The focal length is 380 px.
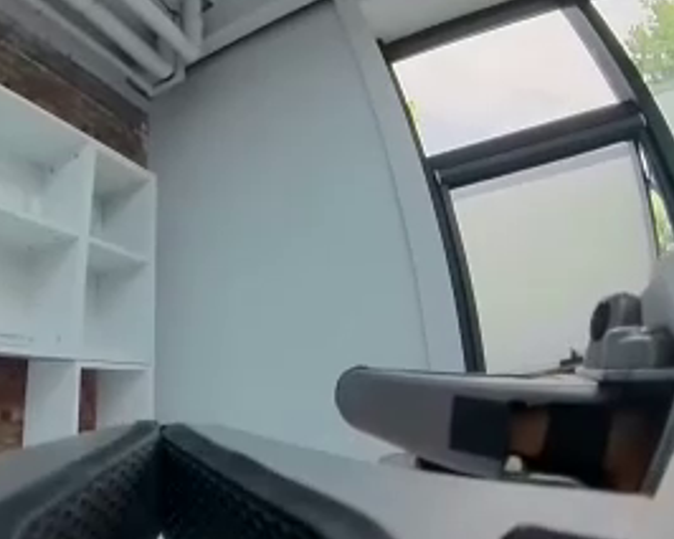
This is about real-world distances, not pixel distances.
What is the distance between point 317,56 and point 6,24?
1.294 metres

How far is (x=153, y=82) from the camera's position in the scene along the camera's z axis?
5.023 feet

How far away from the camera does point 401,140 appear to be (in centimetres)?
136.7

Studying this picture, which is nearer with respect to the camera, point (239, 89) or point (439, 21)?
point (239, 89)

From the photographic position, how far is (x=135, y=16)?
1.289 meters

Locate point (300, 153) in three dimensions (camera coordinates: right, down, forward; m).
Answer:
(-0.122, -0.444, 1.459)

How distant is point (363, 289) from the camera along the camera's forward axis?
50.69 inches

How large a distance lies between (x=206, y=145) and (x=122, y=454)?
5.583 feet

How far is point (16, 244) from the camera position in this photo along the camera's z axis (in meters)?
0.780

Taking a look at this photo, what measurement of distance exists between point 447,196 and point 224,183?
88.6 cm

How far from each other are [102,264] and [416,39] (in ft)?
5.826

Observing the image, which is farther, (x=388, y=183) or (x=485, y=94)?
(x=485, y=94)

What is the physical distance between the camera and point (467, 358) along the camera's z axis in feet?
4.582

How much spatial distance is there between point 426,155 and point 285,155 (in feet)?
1.957

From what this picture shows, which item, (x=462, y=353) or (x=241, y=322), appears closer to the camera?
(x=462, y=353)

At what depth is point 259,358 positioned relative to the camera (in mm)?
1310

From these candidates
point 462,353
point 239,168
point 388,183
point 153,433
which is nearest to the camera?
point 153,433

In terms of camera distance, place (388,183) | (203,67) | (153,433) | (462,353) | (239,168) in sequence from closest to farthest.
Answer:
1. (153,433)
2. (462,353)
3. (388,183)
4. (239,168)
5. (203,67)

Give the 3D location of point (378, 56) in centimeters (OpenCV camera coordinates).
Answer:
(21.2, -81.3, 146.1)

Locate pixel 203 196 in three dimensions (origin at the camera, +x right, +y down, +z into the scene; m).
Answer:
(-0.539, -0.312, 1.528)

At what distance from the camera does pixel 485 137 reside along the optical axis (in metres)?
1.628

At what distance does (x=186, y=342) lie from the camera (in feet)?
4.544

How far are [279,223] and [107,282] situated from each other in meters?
0.660
